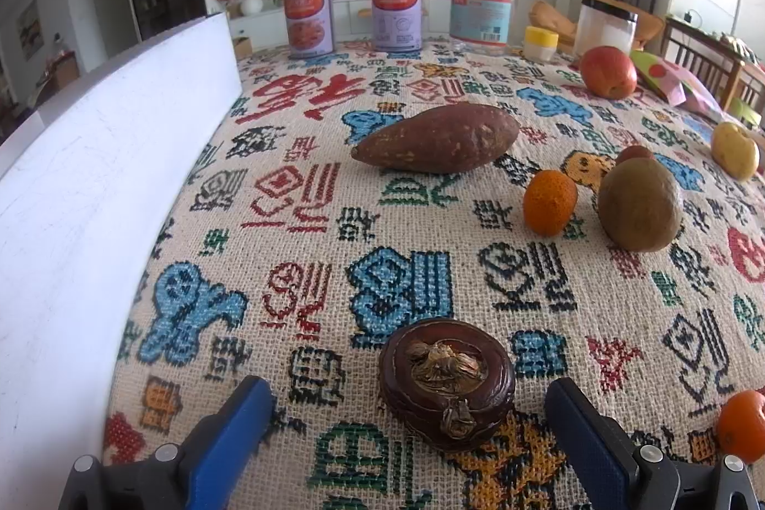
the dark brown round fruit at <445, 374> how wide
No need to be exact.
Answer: 43 millimetres
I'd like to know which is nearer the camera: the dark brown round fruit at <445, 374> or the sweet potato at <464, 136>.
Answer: the dark brown round fruit
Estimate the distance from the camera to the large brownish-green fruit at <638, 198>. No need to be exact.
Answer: 129 millimetres
